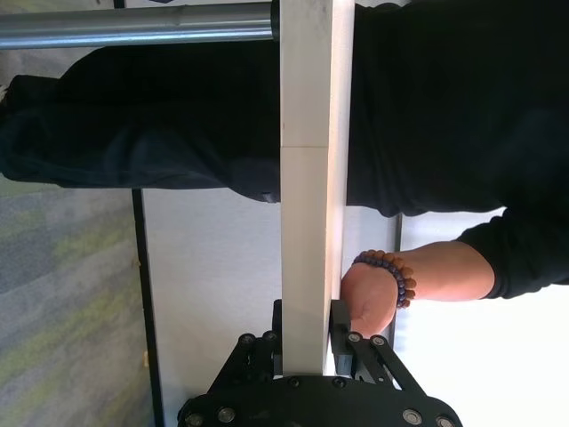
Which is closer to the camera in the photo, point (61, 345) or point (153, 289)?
point (61, 345)

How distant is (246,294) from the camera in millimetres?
1329

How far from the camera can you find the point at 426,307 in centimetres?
121.1

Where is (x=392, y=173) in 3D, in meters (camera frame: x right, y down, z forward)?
(0.161, -0.063, 0.522)

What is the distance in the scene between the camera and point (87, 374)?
110.7 cm

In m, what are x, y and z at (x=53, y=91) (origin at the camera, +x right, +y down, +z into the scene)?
(-0.435, -0.234, 0.655)

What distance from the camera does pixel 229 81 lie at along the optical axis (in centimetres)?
54.7

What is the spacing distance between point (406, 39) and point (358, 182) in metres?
0.209

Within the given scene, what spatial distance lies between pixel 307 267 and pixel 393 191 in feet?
1.518

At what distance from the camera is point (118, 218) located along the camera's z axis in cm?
124.4

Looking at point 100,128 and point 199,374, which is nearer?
point 100,128

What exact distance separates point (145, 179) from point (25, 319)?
0.580m

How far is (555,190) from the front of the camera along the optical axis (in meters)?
0.463

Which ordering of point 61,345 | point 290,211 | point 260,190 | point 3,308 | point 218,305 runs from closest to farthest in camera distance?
1. point 290,211
2. point 260,190
3. point 3,308
4. point 61,345
5. point 218,305

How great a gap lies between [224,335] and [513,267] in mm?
1139

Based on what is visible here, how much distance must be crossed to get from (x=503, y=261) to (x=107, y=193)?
1.154 meters

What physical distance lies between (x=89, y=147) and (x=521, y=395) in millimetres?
1506

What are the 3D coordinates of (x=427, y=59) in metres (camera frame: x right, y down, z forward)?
(0.185, -0.203, 0.452)

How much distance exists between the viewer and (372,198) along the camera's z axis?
0.577 meters

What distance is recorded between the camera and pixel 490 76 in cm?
42.5

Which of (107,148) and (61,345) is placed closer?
(107,148)

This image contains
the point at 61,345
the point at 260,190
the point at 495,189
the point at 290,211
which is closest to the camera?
the point at 290,211

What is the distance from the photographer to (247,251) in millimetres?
1289
